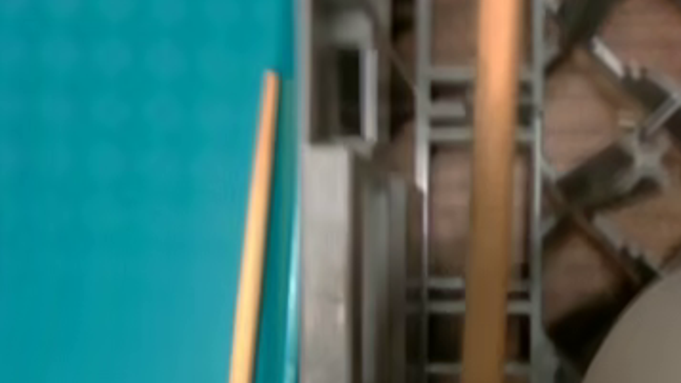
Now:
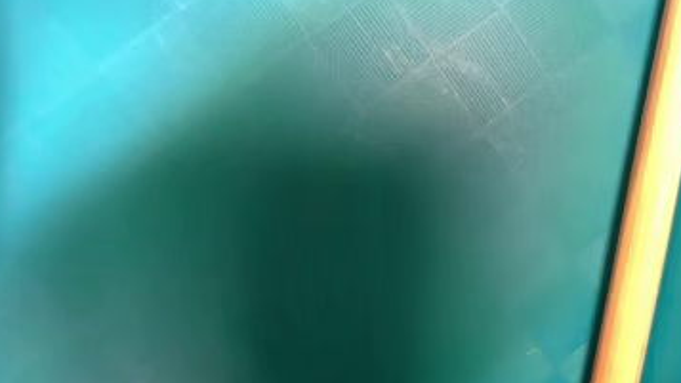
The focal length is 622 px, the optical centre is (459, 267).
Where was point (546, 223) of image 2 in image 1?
[222, 307]
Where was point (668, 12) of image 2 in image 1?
[266, 206]
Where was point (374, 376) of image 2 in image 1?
[149, 382]
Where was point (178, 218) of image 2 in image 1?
[63, 313]
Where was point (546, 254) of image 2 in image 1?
[224, 321]
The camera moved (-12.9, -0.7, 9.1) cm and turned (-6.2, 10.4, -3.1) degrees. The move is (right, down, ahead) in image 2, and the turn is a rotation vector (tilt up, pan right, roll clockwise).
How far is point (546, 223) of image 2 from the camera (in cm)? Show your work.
Match in image 1: (222, 307)
Lens distortion: small
Corrected for the turn = (222, 307) rotated by (6.2, -10.4, 3.1) degrees = (81, 223)
Parallax in x = 81 - 546 = -465 px
Pixels from centre = 81 - 459 = -378 px
Depth = (focal length · move right - pixels from centre · move ahead) / parallax = (622 · (-12.9) - (-378) · 9.1) / (-465) = (-8023.8 - (-3439.8)) / (-465) = -4584 / (-465) = 9.9 cm
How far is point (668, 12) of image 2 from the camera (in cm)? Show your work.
Match in image 1: (266, 206)
Lens distortion: small
Corrected for the turn = (266, 206) rotated by (6.2, -10.4, 3.1) degrees = (134, 115)
Parallax in x = 134 - 668 = -534 px
Pixels from centre = 134 - 459 = -325 px
Depth = (focal length · move right - pixels from centre · move ahead) / parallax = (622 · (-12.9) - (-325) · 9.1) / (-534) = (-8023.8 - (-2957.5)) / (-534) = -5066.3 / (-534) = 9.5 cm
